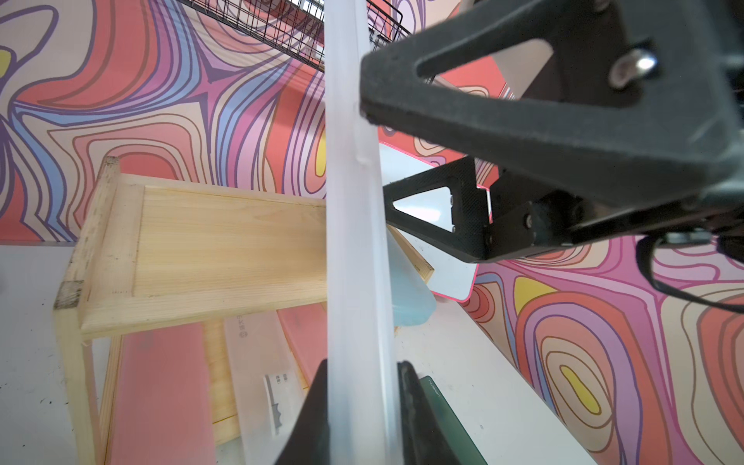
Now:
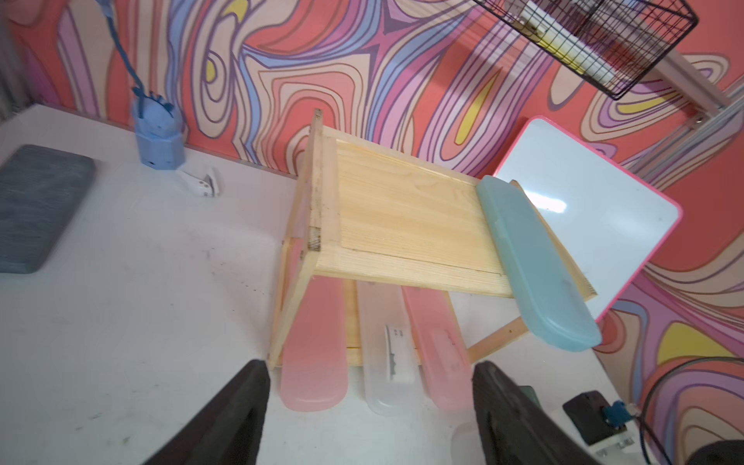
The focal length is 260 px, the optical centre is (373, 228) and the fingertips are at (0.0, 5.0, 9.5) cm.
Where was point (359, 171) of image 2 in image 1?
[177, 213]
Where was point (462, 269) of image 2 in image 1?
[303, 282]
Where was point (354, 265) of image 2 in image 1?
[148, 312]
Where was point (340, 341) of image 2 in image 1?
[205, 418]
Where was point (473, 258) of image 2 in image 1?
[316, 269]
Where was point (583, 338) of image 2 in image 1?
[423, 310]
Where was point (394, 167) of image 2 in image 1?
[227, 203]
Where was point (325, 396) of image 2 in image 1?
out of view
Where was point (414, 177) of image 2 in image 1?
[252, 209]
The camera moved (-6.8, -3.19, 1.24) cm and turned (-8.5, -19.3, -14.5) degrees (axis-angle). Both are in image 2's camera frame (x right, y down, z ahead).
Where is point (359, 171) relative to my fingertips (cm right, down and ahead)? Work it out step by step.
Same point in image 1: (177, 213)
Lens distortion: small
Without the rotation = (177, 213) rotated by (8.5, 19.3, 14.5) degrees = (298, 147)
Disparity in x = 298 − 359 = -61 px
Pixels from centre = 298 − 373 = -75 px
Depth = (focal length × move right − pixels from centre × move ahead) / disparity = (260 × (-6.8) − (-75) × 1.24) / (-61) = (-1768 − (-93)) / (-61) = -1675 / (-61) = 27.5 cm
Right of the camera ≈ -1.5 cm
Down from the camera ≈ -5.7 cm
From the fingertips = (right, down, depth) − fingertips = (-1.5, -5.7, 27.5) − (0.0, 5.0, 9.5) = (-1.5, -10.7, 18.0) cm
Between the fingers? no
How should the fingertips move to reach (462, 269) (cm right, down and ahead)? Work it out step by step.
Same point in image 1: (303, 282)
Lens distortion: small
Without the rotation = (303, 282) rotated by (8.5, 19.3, 14.5) degrees = (386, 234)
Disparity in x = 386 − 462 = -76 px
Pixels from centre = 386 − 373 = 13 px
Depth = (focal length × move right − pixels from centre × move ahead) / disparity = (260 × (-6.8) − 13 × 1.24) / (-76) = (-1768 − 16.12) / (-76) = -1784.12 / (-76) = 23.5 cm
Right of the camera ≈ 8.1 cm
Down from the camera ≈ 3.4 cm
From the fingertips = (right, down, depth) − fingertips = (8.1, 3.4, 23.5) − (0.0, 5.0, 9.5) = (8.1, -1.6, 14.0) cm
Between the fingers? no
